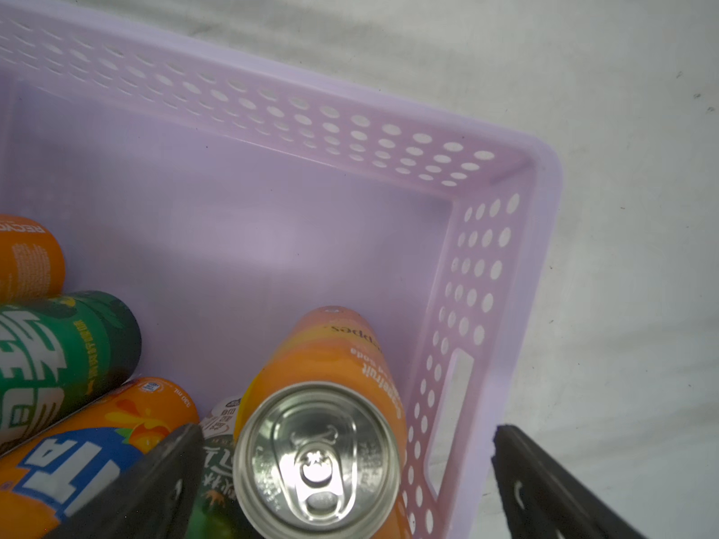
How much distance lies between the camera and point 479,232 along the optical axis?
167 mm

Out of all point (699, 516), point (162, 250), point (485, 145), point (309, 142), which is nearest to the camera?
point (485, 145)

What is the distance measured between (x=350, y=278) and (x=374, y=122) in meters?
0.096

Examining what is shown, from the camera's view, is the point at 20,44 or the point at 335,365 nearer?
the point at 335,365

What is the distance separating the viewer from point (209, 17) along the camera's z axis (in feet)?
0.635

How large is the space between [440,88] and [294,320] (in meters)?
0.174

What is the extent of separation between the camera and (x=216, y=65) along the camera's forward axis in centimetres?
12.5

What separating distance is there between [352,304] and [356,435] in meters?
0.113

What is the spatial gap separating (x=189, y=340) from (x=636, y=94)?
1.114 ft

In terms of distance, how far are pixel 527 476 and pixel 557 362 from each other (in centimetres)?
16.0

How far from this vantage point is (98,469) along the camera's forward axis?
4.99 inches

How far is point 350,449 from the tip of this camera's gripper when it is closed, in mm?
4

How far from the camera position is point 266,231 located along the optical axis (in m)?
0.201

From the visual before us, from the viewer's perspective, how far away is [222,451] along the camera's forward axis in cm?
13.9

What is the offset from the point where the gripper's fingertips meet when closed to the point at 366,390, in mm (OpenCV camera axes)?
(5, -13, 6)

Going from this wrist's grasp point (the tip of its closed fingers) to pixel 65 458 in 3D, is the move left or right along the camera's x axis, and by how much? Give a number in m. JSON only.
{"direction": "left", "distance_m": 0.121}

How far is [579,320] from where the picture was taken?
0.705 ft

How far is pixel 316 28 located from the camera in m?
0.196

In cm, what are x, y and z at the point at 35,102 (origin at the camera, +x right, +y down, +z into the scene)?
(-21.9, -10.5, 19.5)

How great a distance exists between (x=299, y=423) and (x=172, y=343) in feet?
0.505

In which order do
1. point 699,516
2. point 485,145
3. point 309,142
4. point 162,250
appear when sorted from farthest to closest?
point 699,516, point 162,250, point 309,142, point 485,145

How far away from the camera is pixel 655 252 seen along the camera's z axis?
215 mm

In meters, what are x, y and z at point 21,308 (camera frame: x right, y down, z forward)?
(-0.166, 0.018, 0.141)

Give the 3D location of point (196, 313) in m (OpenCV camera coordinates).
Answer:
(-0.113, 0.028, 0.203)

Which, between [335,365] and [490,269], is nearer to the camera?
[335,365]

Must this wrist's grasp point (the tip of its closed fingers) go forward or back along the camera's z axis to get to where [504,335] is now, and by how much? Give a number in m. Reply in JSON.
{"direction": "forward", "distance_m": 0.037}

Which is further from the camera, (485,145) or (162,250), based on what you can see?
(162,250)
